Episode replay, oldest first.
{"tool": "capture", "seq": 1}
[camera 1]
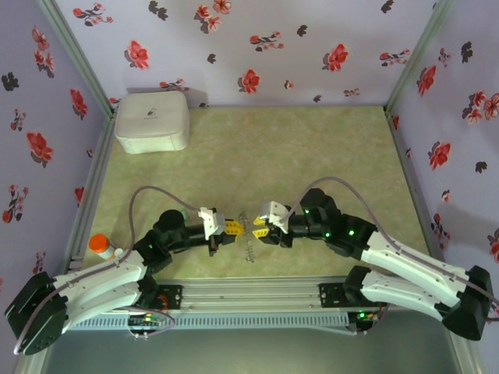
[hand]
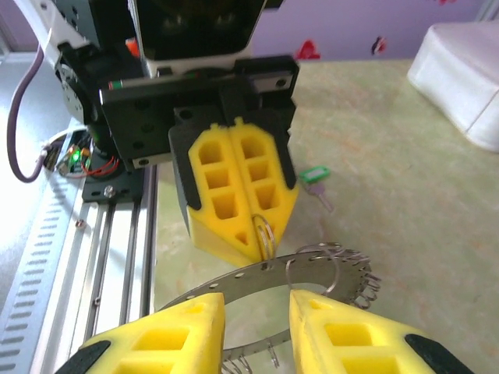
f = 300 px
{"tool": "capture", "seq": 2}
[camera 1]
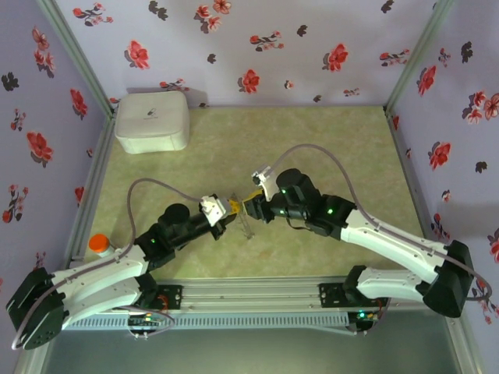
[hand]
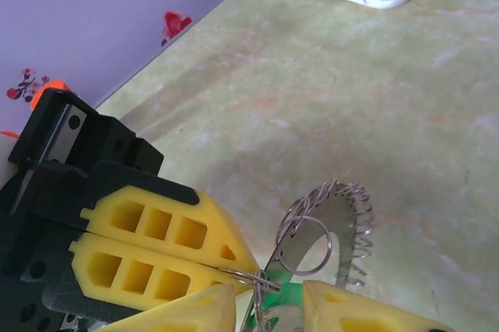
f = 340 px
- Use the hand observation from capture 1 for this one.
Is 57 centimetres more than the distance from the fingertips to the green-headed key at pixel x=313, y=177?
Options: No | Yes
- Yes
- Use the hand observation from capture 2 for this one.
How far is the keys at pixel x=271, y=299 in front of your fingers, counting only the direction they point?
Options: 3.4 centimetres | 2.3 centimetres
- 2.3 centimetres
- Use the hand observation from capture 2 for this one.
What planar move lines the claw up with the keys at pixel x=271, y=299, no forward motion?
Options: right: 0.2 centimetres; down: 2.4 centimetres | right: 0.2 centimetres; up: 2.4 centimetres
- right: 0.2 centimetres; down: 2.4 centimetres
